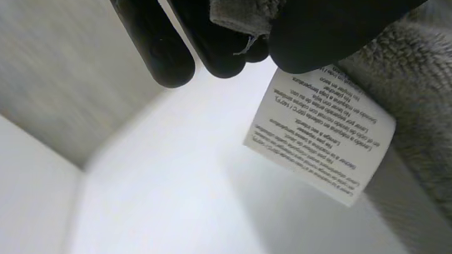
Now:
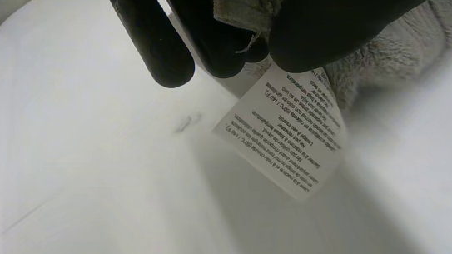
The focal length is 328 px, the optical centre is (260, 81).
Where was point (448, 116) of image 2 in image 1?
out of view
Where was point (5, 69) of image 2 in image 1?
[91, 230]
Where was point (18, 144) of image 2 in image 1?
out of view
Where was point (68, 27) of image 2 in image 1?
[159, 175]
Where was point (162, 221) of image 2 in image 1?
out of view
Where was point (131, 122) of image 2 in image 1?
out of view
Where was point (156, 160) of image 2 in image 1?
out of view
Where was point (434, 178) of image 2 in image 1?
out of view
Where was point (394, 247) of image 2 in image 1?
out of view
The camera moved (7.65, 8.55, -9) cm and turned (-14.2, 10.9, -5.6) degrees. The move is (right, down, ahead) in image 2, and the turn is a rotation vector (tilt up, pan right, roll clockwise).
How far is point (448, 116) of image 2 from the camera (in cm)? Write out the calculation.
Same point in image 1: out of view, so can't triangulate
Depth ≈ 20.4 cm
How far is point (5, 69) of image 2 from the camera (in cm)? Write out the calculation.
Same point in image 1: (91, 230)
Lens distortion: small
Without the rotation = (91, 230) rotated by (14.2, -10.9, 5.6) degrees = (9, 132)
Disparity in y = 132 − 69 = 63 px
Pixels from centre = 132 − 81 = 51 px
Depth = (focal length × move down − pixels from centre × move ahead) ÷ disparity = (328 × 8.55 − 51 × (-9)) ÷ 63 = (2804.4 − (-459)) ÷ 63 = 3263.4 ÷ 63 = 51.8 cm
